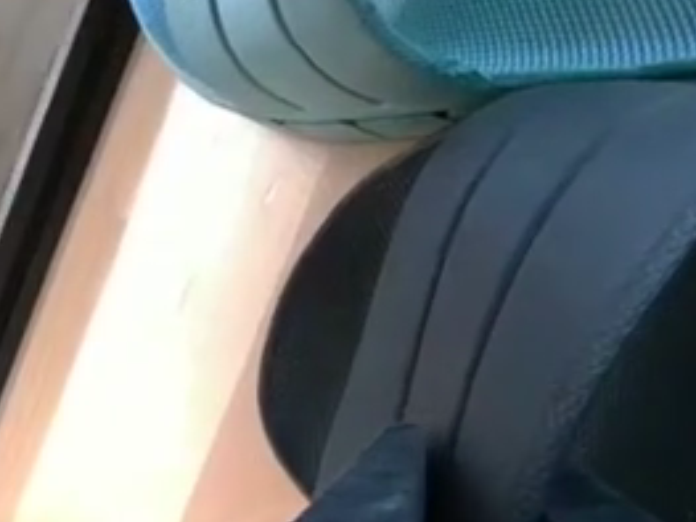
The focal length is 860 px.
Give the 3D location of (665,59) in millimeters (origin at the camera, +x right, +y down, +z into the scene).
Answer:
(54, -34, 146)

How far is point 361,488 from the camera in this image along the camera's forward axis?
8.3 centimetres

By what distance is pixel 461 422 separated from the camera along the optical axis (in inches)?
3.72

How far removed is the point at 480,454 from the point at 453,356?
15 mm

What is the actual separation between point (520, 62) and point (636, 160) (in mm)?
73

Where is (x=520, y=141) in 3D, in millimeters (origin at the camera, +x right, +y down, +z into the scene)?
(23, -16, 117)

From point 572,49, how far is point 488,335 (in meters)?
0.081

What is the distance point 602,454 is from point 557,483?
48 millimetres

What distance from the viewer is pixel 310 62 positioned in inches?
6.66

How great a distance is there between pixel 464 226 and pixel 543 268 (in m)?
0.020

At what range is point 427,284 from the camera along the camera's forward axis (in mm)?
113

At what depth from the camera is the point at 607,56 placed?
153mm

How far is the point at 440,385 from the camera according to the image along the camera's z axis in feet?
0.332

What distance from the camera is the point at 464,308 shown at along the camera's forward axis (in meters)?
0.103

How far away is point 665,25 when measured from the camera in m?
0.148

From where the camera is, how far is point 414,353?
0.109 meters

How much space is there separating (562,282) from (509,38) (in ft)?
0.295

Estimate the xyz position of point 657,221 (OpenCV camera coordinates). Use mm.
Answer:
(31, -4, 84)
